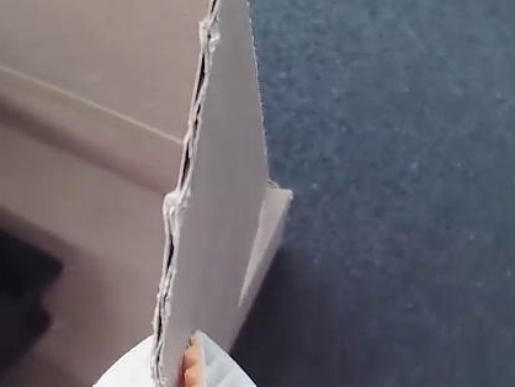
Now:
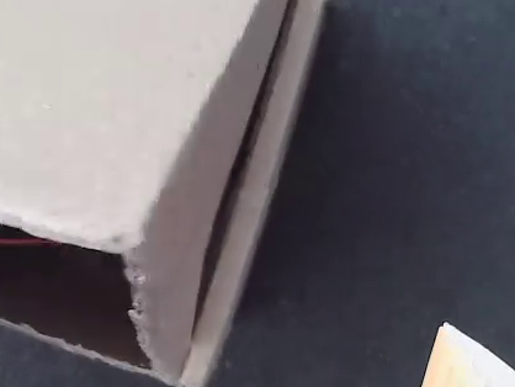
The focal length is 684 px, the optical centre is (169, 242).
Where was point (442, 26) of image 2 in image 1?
[376, 221]
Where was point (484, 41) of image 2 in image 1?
[416, 233]
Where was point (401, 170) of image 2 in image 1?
[325, 358]
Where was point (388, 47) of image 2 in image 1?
[322, 243]
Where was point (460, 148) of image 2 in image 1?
[384, 336]
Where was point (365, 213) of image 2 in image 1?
out of view
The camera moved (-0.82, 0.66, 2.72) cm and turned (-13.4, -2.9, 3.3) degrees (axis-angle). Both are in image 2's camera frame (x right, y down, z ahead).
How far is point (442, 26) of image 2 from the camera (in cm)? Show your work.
Same point in image 1: (376, 221)
Lens distortion: too large to triangulate
Depth: about 22.7 cm
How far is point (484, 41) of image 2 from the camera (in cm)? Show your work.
Same point in image 1: (416, 233)
Lens distortion: too large to triangulate
Depth: about 22.5 cm
